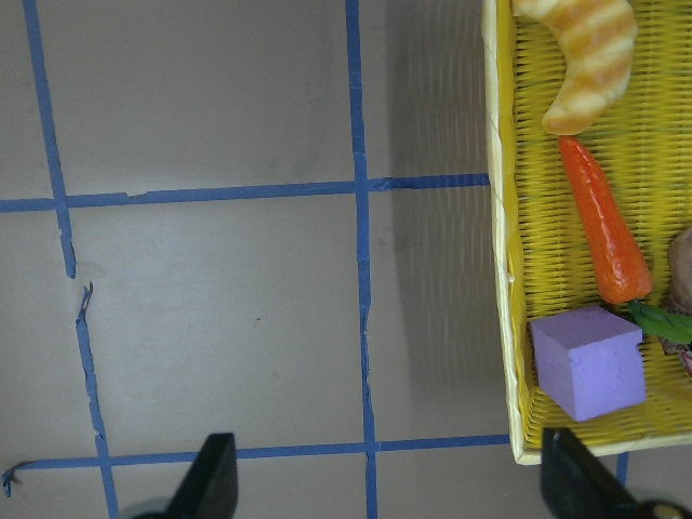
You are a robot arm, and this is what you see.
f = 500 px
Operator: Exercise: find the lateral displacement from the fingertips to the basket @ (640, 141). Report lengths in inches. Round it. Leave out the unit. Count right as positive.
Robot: +9
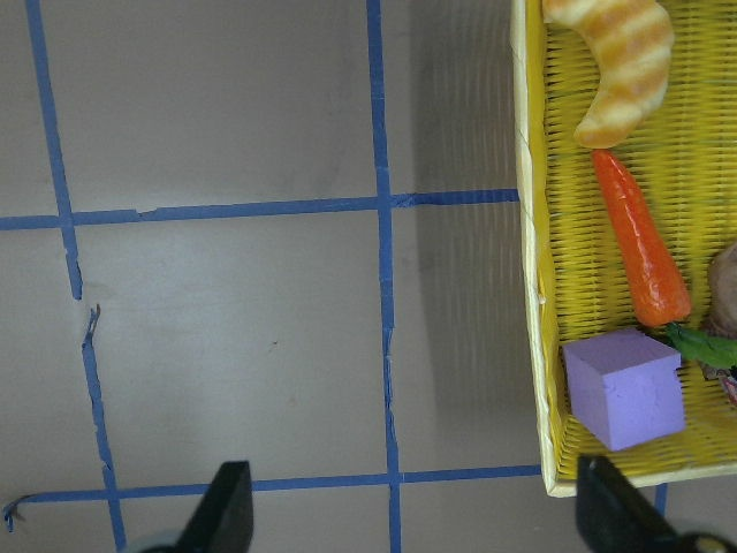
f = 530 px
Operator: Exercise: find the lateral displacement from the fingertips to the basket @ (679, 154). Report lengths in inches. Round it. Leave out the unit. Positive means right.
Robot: +9
